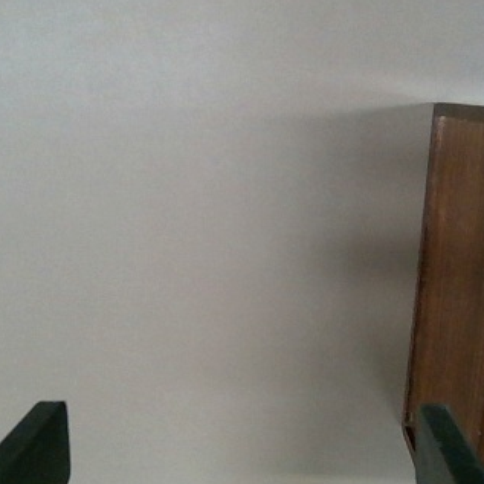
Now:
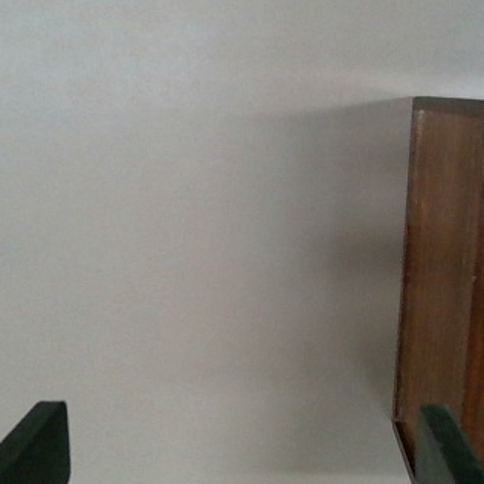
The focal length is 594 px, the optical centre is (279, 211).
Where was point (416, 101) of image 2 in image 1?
[437, 107]
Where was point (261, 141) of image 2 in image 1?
[281, 142]
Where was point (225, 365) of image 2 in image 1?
[237, 365]
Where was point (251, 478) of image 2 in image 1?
[259, 479]
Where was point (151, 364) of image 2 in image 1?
[163, 362]
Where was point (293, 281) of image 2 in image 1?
[308, 283]
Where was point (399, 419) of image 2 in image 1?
[409, 423]
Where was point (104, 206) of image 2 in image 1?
[121, 204]
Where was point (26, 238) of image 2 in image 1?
[42, 234]
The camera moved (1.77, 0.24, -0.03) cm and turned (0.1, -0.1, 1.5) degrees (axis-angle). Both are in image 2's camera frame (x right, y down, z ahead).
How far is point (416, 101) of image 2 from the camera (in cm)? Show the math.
In image 1: (437, 107)
Lens distortion: small
Without the rotation = (437, 107) rotated by (-0.1, 0.1, -1.5) degrees = (435, 104)
Parallax in x = 435 - 416 = 19 px
Pixels from centre = 435 - 279 = 156 px
Depth = (focal length × move right - pixels from centre × move ahead) / parallax = (594 × 1.77 - 156 × (-0.03)) / 19 = (1051.38 - (-4.68)) / 19 = 1056.06 / 19 = 55.6 cm
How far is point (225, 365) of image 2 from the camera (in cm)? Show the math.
In image 1: (237, 365)
Lens distortion: small
Without the rotation = (237, 365) rotated by (-0.1, 0.1, -1.5) degrees = (242, 367)
Parallax in x = 242 - 225 = 17 px
Pixels from centre = 242 - 279 = -37 px
Depth = (focal length × move right - pixels from centre × move ahead) / parallax = (594 × 1.77 - (-37) × (-0.03)) / 17 = (1051.38 - 1.11) / 17 = 1050.27 / 17 = 61.8 cm
